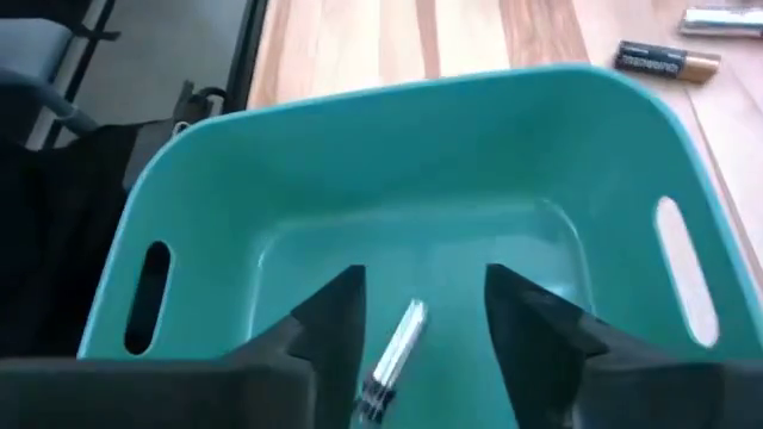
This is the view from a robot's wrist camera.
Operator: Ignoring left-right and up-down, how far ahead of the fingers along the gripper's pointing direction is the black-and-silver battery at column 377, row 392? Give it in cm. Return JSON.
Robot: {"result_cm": 3.7}
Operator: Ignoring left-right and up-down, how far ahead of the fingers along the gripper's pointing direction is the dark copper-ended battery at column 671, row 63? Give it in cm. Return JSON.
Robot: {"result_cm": 12.6}
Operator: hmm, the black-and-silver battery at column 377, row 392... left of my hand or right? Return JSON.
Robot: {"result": "left"}
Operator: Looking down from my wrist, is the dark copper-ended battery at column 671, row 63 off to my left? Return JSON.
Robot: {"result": false}
